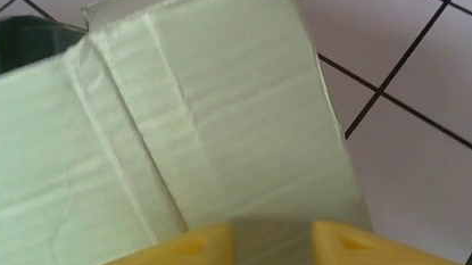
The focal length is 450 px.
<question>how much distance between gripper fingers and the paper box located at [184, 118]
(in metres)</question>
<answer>0.03m</answer>
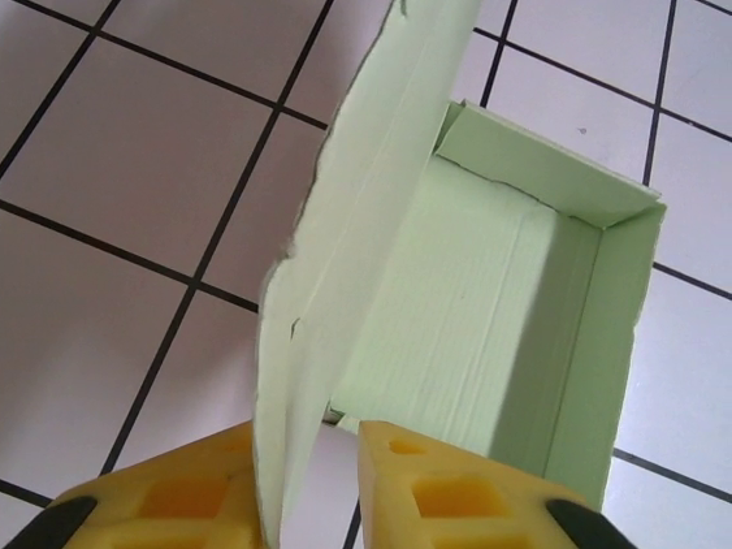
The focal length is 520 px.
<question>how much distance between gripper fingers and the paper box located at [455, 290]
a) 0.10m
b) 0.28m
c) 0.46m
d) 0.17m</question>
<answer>d</answer>
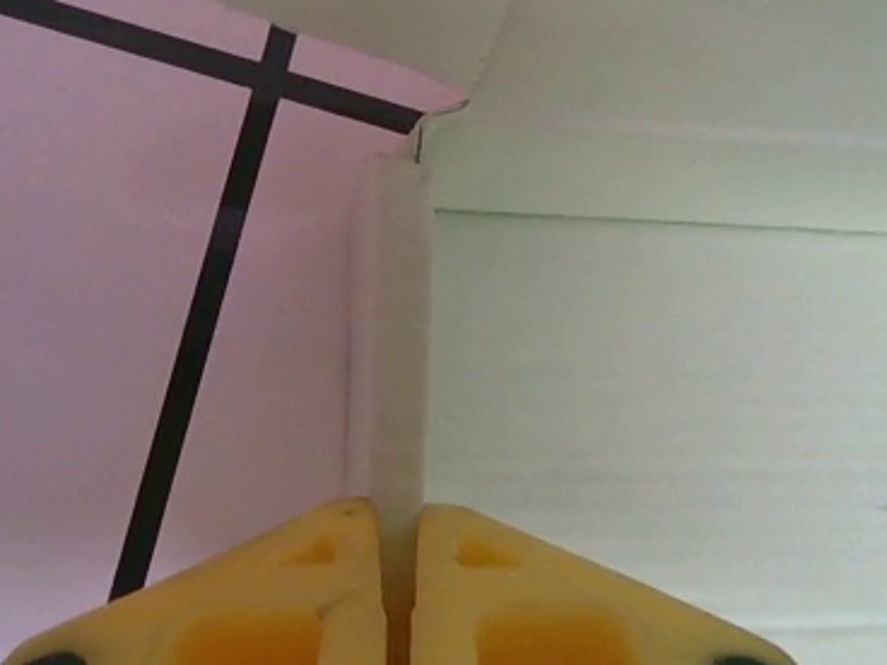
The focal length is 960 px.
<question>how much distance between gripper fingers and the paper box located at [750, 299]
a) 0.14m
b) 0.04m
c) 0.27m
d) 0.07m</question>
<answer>d</answer>
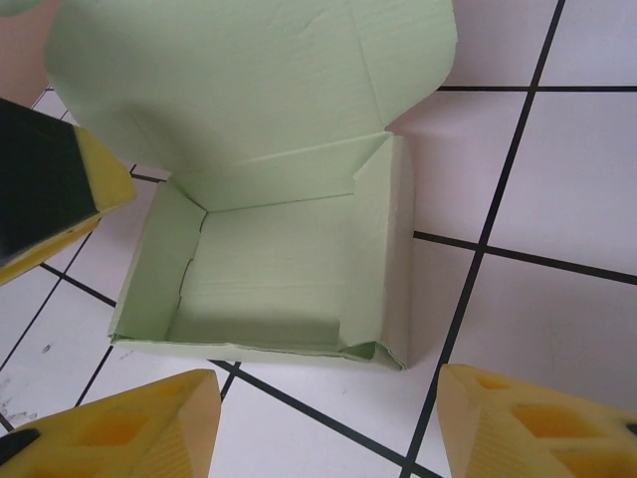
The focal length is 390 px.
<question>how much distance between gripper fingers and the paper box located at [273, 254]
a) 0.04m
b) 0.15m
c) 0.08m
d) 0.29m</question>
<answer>b</answer>
